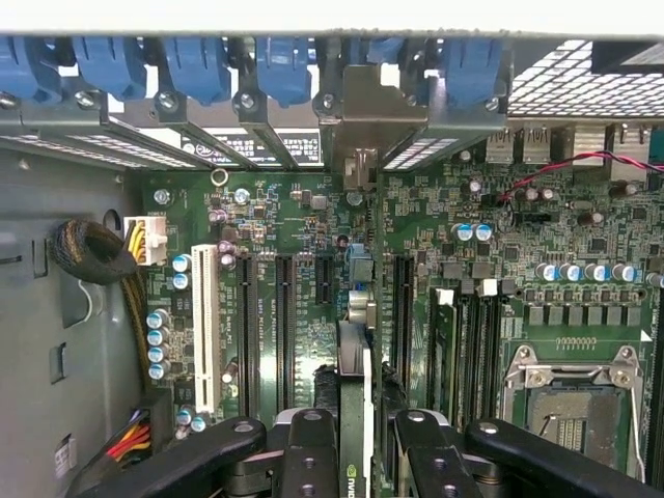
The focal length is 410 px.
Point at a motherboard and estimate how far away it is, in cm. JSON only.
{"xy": [517, 310], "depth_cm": 21.6}
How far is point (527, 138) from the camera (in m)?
0.193
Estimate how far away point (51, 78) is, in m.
0.094
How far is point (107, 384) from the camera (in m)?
0.192
